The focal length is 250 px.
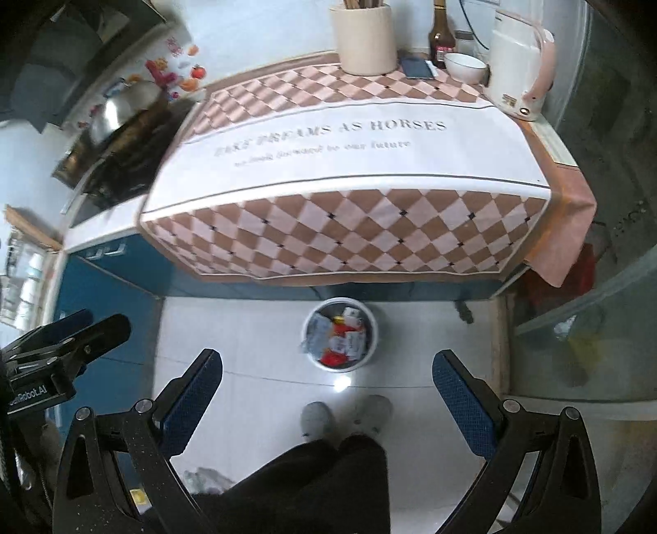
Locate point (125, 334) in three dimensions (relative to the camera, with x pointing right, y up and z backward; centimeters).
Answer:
(-12.3, -3.4, -11.7)

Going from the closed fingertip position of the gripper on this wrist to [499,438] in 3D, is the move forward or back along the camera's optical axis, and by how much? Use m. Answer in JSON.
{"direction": "back", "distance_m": 0.073}

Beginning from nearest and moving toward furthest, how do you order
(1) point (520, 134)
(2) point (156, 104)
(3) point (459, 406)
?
(3) point (459, 406) < (1) point (520, 134) < (2) point (156, 104)

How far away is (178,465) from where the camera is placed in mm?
967

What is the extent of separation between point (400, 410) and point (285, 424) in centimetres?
49.5

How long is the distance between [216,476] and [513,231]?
1534 mm

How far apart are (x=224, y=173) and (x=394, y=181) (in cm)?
31.9

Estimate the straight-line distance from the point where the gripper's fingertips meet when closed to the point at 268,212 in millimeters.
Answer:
342

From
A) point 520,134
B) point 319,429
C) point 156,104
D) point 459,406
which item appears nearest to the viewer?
point 459,406

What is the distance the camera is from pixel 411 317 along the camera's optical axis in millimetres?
1026

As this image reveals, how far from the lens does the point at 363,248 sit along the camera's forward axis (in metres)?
0.497

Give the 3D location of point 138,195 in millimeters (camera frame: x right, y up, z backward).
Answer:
(-508, 226, -521)

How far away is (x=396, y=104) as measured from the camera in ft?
1.356

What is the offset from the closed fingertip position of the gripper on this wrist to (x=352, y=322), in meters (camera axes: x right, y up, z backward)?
(0.089, -0.109, -0.726)

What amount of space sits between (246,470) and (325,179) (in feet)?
4.119

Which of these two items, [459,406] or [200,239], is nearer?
[459,406]

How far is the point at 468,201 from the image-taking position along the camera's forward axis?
0.338 meters

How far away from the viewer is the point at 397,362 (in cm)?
97.7

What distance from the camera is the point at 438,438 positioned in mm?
823

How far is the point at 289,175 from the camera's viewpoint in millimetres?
392

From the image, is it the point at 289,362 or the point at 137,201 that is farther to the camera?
the point at 289,362

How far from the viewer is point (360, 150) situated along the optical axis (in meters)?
0.379

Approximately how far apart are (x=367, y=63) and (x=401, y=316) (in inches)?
36.59

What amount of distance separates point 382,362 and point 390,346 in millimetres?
73

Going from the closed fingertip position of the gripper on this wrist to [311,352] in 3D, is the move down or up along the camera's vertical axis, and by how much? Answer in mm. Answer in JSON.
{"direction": "down", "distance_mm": 199}

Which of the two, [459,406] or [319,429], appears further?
[319,429]

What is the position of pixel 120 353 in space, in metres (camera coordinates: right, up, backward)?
(-1.070, -0.386, -0.954)
